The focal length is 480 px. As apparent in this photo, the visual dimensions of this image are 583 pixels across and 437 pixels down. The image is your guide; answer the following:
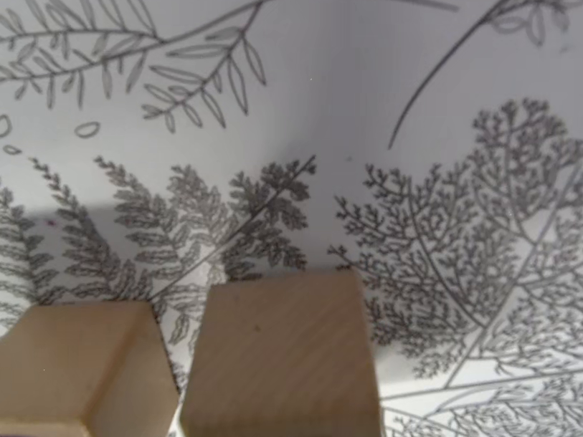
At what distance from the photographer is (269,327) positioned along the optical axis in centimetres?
8.2

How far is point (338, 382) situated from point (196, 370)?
0.02m

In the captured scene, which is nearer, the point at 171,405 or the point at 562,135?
the point at 562,135

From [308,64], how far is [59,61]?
0.04m

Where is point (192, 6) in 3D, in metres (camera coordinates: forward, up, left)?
(0.074, 0.031, 0.015)

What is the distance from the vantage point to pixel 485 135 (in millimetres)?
78

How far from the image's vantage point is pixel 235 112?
0.08 metres

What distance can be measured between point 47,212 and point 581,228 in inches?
3.91

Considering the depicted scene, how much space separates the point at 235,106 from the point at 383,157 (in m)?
0.03

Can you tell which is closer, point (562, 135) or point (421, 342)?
point (562, 135)

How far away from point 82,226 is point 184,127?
3.1cm

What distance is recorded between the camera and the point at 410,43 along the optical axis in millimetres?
73

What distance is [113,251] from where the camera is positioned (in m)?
0.10

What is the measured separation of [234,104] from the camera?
81 millimetres

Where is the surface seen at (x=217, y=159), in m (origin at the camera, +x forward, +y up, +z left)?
(0.086, 0.010, 0.013)

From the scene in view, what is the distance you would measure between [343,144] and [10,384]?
0.07m

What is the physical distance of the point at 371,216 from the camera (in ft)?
0.29

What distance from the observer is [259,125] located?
0.08m

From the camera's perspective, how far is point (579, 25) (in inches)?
2.73

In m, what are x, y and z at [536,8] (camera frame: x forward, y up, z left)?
(0.069, 0.029, -0.036)
